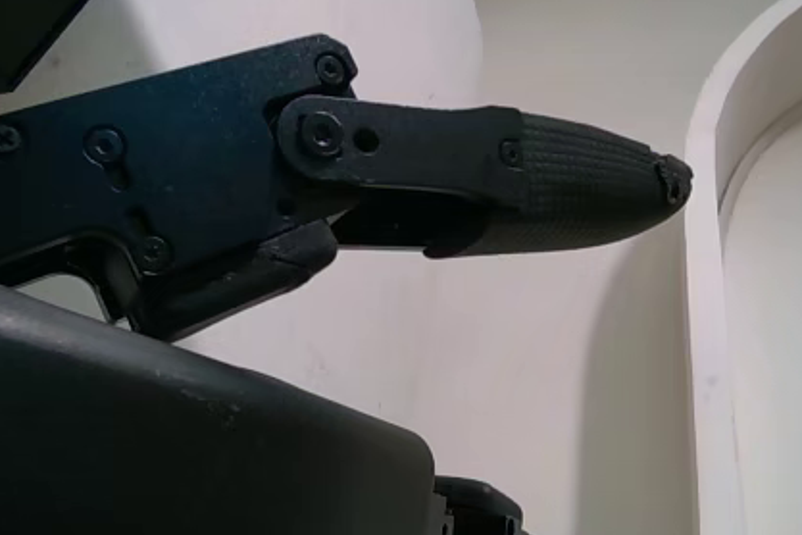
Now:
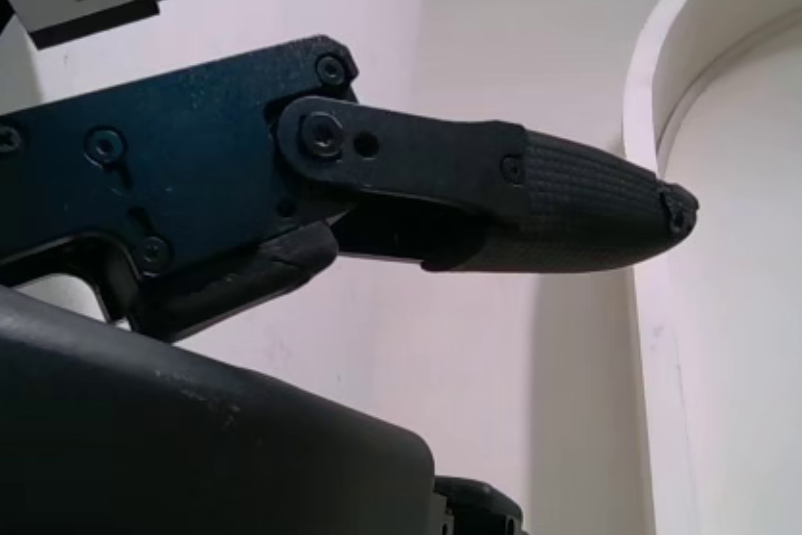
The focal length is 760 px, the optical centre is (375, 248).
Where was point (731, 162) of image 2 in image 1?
[800, 215]
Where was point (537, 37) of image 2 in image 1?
[602, 86]
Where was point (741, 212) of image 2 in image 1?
out of view
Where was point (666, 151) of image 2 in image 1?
[731, 202]
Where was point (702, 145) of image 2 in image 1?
[769, 197]
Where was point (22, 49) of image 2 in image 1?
[86, 54]
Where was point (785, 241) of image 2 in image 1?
out of view
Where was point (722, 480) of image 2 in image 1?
out of view
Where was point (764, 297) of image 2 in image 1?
out of view
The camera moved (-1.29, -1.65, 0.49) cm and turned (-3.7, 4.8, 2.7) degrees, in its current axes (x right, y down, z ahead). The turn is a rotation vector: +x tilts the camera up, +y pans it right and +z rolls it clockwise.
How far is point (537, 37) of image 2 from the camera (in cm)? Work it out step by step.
Same point in image 1: (602, 86)
Lens distortion: small
Without the rotation = (602, 86) rotated by (3.7, -4.8, -2.7) degrees = (528, 29)
Parallax in x = 528 - 537 = -9 px, too small to triangulate
Estimated depth ~ 128.9 cm
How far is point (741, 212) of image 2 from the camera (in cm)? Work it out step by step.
Same point in image 1: out of view, so can't triangulate
Estimated depth ~ 96.1 cm
